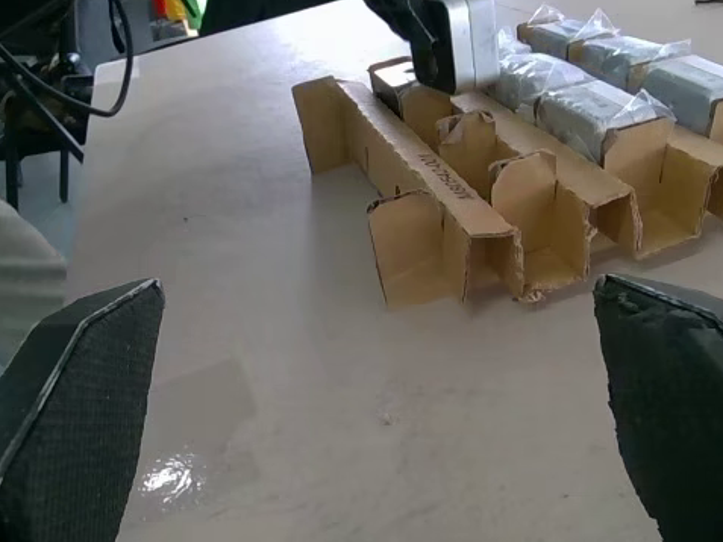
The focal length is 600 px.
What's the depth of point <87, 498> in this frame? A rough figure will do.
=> 68mm.
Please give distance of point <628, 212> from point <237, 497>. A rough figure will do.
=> 157mm.
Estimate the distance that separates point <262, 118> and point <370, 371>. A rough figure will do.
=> 259mm.
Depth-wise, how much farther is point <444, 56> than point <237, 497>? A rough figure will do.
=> 90mm.
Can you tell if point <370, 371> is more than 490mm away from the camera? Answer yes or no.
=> No.
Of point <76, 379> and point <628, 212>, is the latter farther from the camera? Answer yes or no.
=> Yes.
